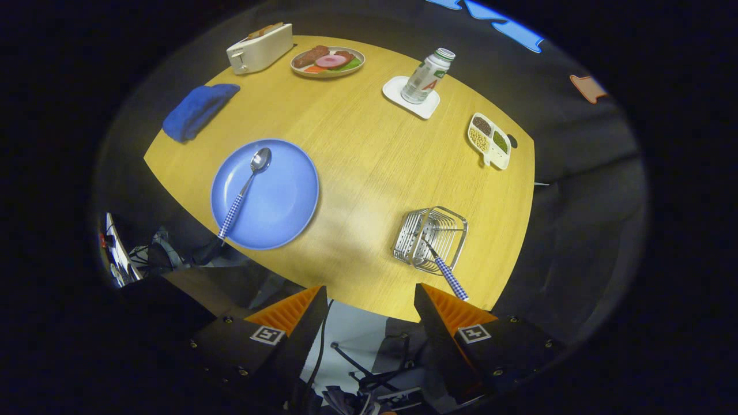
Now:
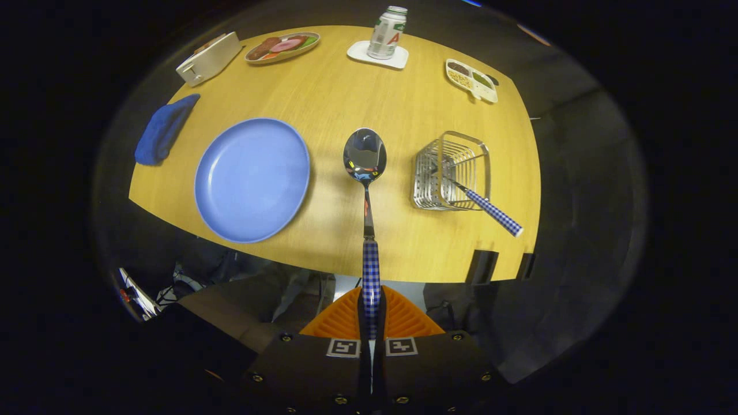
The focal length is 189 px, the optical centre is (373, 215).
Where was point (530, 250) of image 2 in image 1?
[488, 308]
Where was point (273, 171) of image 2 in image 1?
[284, 194]
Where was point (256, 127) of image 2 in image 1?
[281, 147]
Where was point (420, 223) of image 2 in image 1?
[393, 270]
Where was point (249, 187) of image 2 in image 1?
[260, 201]
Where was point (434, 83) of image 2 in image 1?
[451, 141]
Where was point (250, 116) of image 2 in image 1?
[278, 131]
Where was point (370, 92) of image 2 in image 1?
[390, 141]
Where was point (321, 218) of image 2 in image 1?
[313, 245]
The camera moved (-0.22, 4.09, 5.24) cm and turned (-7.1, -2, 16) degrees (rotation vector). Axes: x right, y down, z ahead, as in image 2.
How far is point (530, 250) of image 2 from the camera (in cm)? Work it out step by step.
Match in image 1: (488, 308)
Lens distortion: too large to triangulate
Estimated depth ≈ 35.0 cm
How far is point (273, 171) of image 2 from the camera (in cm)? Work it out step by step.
Match in image 1: (284, 194)
Lens distortion: too large to triangulate
Estimated depth ≈ 25.5 cm
